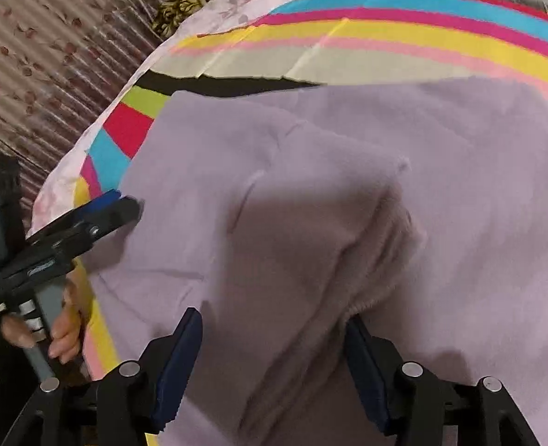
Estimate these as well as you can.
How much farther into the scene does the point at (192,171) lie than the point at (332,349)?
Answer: 107 millimeters.
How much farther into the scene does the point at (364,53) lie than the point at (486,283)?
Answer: 139 millimeters.
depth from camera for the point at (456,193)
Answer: 115 millimeters.
